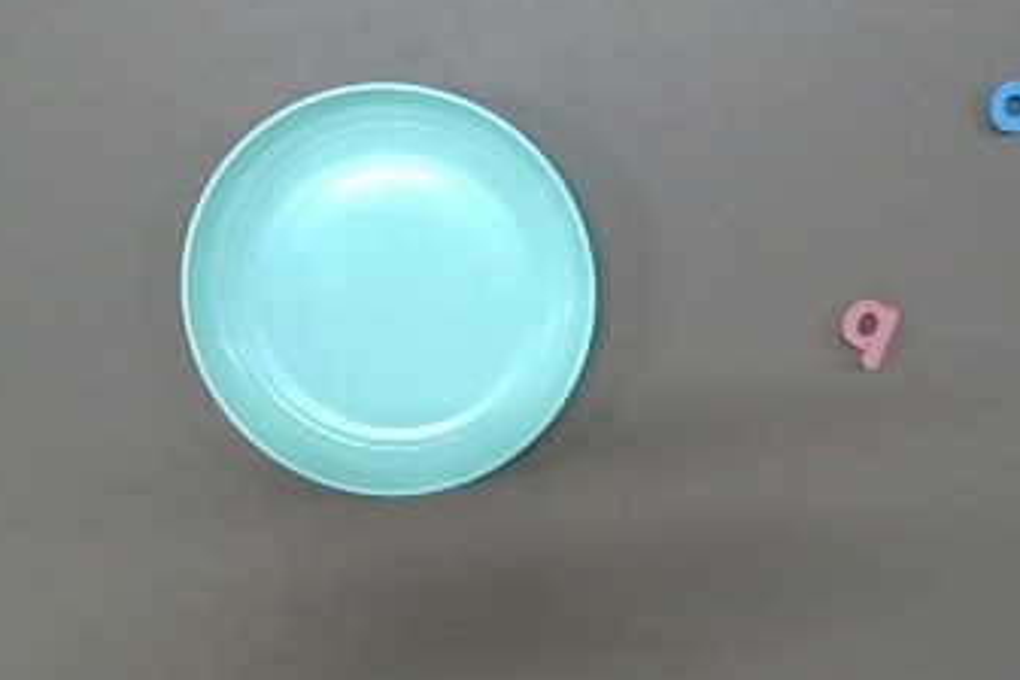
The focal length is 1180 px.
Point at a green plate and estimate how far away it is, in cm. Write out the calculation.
Position in the image: (387, 286)
Endpoints: (180, 289), (596, 289)
Apparent size = 596 - 180 = 416 px
Physical size ≈ 19.8 cm
Distance = focal length * physical size / apparent size = 1180 * 19.8 / 416 = 56.2 cm
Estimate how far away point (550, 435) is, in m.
0.60
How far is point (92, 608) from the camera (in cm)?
61.2
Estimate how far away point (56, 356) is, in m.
0.59
